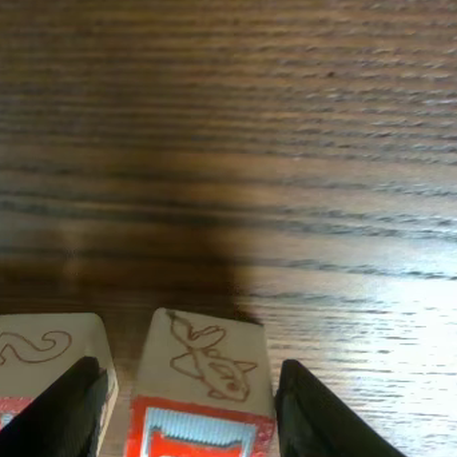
Is the separation between the red-framed block @ (193, 432) and the tool tip below 2.3 cm? (yes/no)
Answer: Yes
What is the distance that the fingertips are from the butterfly block @ (205, 398), in centimeters?
Answer: 0.9 cm
